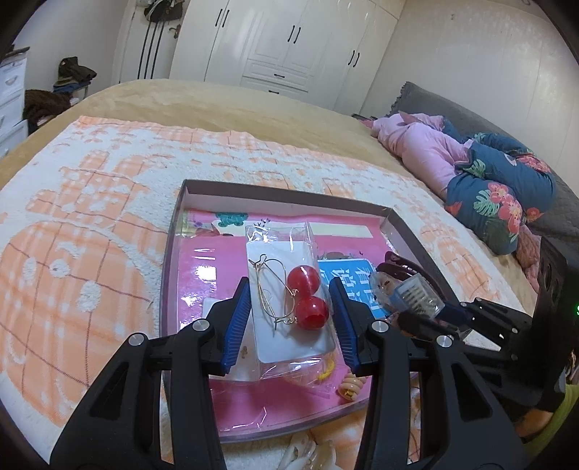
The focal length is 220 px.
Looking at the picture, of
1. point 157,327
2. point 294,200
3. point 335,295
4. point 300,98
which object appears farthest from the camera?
point 300,98

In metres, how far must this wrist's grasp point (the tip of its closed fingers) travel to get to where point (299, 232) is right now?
0.035

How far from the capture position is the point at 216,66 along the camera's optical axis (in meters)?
1.774

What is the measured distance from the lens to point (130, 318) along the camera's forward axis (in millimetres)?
123

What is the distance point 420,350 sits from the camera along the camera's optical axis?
0.207 ft

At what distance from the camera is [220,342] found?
2.73 inches

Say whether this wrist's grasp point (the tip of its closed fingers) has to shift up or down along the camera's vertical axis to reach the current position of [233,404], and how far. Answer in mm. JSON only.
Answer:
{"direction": "down", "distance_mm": 78}

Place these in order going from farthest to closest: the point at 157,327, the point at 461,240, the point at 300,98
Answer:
the point at 300,98 → the point at 461,240 → the point at 157,327

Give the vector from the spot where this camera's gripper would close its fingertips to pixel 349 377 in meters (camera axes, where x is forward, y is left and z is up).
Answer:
(0.006, -0.045, -0.076)

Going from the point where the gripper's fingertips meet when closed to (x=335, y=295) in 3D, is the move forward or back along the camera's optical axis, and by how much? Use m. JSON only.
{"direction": "back", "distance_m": 0.027}

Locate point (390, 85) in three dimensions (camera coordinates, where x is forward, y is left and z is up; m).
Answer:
(2.025, -1.192, 1.718)

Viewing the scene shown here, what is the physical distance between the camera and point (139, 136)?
0.324 m

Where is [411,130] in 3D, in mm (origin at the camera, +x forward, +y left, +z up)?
(791, -531, 433)

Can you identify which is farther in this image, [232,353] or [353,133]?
[353,133]

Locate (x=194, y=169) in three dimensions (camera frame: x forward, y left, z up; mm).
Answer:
(292, 135, 87)

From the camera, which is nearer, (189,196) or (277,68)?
(189,196)

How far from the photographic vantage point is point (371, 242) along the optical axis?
301mm

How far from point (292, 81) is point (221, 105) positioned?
6.318ft

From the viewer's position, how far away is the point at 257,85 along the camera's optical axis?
204.8 cm

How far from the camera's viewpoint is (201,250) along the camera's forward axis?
7.76 inches

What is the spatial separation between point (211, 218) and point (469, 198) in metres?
0.756

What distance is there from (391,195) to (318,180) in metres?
0.200

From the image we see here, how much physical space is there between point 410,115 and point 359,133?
0.307 m

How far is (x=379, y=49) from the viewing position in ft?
6.393

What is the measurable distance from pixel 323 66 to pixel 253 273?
274.8cm

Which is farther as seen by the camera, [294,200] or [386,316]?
[294,200]

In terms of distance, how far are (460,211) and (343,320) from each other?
0.741m
